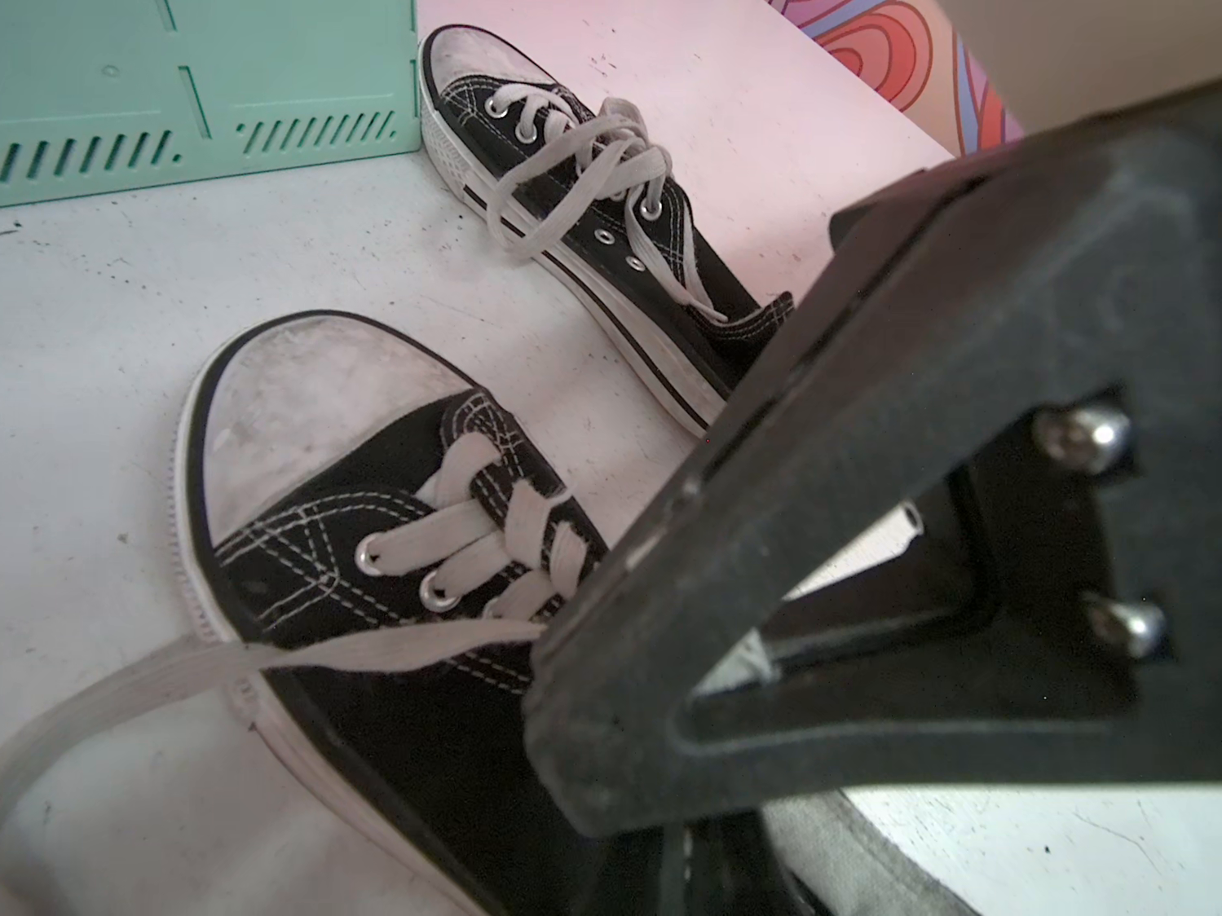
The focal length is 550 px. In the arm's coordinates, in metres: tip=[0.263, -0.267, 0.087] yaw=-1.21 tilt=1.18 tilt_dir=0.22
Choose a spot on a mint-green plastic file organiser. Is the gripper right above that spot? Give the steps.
Mint-green plastic file organiser: at (112, 66)
Where the gripper would land: (686, 726)
Error right in the image: about -0.185 m
Error up in the image: about 0.170 m
Image right, in the arm's axes = (cos(yaw), sin(yaw)) = (cos(-1.21), sin(-1.21)) = (0.353, -0.936)
Image up, in the arm's axes = (-sin(yaw), cos(yaw)) = (0.936, 0.353)
Move = error right * image right + error up * image up = -0.185 * (0.353, -0.936) + 0.170 * (0.936, 0.353) = (0.094, 0.233) m
Target = tip + move = (0.263, -0.267) + (0.094, 0.233) = (0.357, -0.034) m
Distance to move = sqrt(0.094^2 + 0.233^2) = 0.251 m
Lined up (within 0.02 m)? 0.251 >= 0.02, so no
